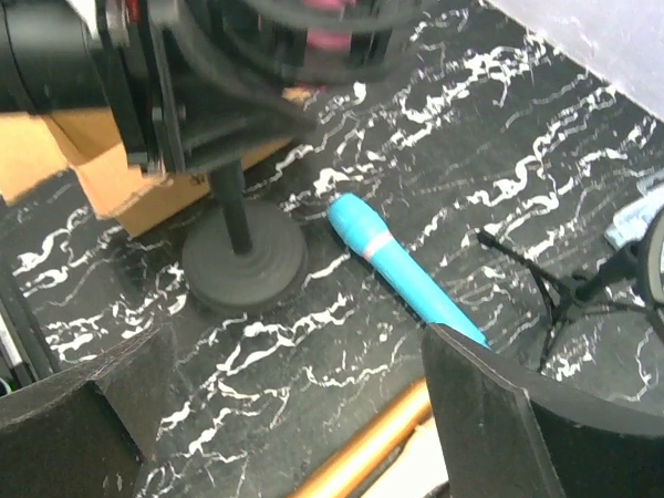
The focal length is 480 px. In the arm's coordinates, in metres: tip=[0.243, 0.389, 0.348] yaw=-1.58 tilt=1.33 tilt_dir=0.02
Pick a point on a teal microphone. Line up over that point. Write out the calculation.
Teal microphone: at (398, 266)
Spot straight below the gripper: (328, 445)
Gap right in the image ≈ 0.076 m
Gap up in the image ≈ 0.161 m
Image right, in the arm's axes = (cos(yaw), sin(yaw)) = (cos(-1.58), sin(-1.58)) = (-0.009, -1.000)
Image up, in the arm's axes = (-sin(yaw), cos(yaw)) = (1.000, -0.009)
Move = gap right * image right + gap up * image up = 0.076 * (-0.009, -1.000) + 0.161 * (1.000, -0.009) = (0.160, -0.077) m
New position = tip + move = (0.243, 0.389) + (0.160, -0.077) = (0.403, 0.312) m
Length of the move = sqrt(0.160^2 + (-0.077)^2) = 0.178 m
Lined up before moving (within 0.02 m)? 0.178 >= 0.02, so no
